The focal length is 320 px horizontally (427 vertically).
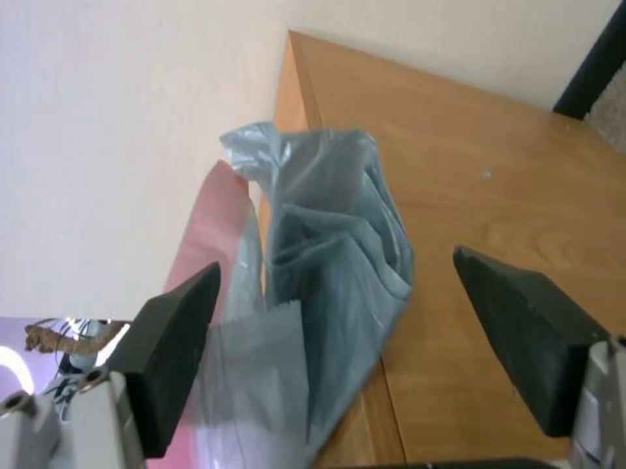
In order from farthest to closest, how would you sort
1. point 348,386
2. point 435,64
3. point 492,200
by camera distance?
point 435,64 > point 492,200 > point 348,386

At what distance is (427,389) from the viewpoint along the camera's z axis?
0.460ft

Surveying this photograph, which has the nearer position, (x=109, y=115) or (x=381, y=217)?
(x=381, y=217)

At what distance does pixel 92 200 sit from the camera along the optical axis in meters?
0.425

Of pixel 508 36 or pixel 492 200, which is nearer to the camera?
pixel 492 200

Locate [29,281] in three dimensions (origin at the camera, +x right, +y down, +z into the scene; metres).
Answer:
(-0.431, 0.052, 0.475)

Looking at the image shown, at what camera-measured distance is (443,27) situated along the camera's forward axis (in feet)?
1.340

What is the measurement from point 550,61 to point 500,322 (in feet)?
1.698

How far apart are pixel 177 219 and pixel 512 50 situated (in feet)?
1.702

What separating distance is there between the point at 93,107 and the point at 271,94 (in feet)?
0.676

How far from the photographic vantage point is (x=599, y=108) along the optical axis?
0.452 metres

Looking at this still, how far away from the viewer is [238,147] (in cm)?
15.1

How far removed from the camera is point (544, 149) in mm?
366

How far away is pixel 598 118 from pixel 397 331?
501 millimetres

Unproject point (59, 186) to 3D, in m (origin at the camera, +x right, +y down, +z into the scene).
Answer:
(-0.330, -0.048, 0.405)

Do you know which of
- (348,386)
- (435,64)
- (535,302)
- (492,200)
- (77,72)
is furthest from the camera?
(435,64)

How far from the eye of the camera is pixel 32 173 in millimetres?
388

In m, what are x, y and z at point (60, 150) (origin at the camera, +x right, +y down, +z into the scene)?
(-0.309, -0.078, 0.381)

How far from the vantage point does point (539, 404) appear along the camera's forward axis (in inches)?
3.47

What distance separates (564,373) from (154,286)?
56.7 cm

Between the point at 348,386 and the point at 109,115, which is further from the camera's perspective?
the point at 109,115

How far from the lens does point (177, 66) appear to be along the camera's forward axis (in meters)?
0.361

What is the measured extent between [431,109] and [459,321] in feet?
0.744
